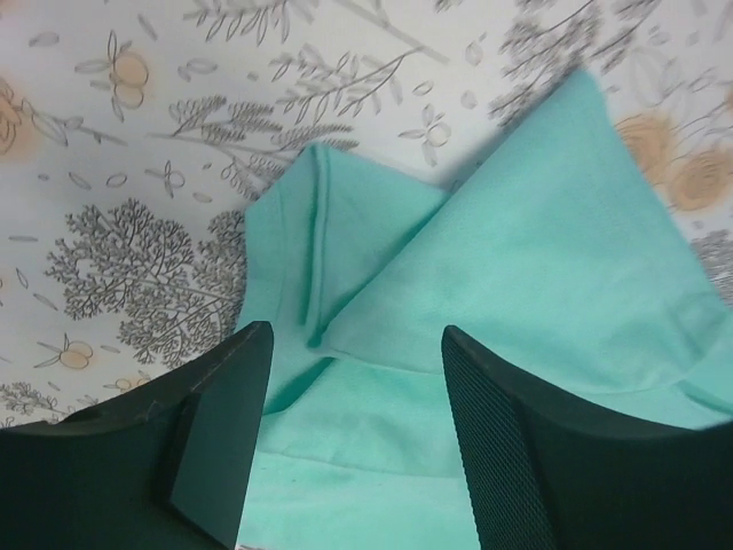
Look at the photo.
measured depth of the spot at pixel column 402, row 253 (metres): 0.174
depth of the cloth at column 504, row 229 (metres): 0.180
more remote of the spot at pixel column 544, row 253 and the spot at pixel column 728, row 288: spot at pixel column 728, row 288
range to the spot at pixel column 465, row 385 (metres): 0.115
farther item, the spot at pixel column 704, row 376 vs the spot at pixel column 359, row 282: spot at pixel column 704, row 376
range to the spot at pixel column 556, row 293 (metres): 0.200
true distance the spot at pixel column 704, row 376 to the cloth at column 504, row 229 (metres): 0.164
